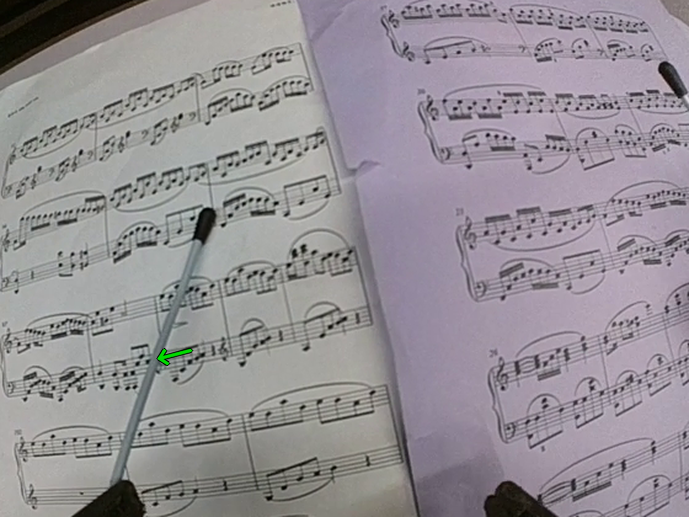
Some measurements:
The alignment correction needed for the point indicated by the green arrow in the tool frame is 0.053 meters to the left and 0.013 meters up.
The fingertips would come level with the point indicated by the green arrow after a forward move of 0.049 meters.
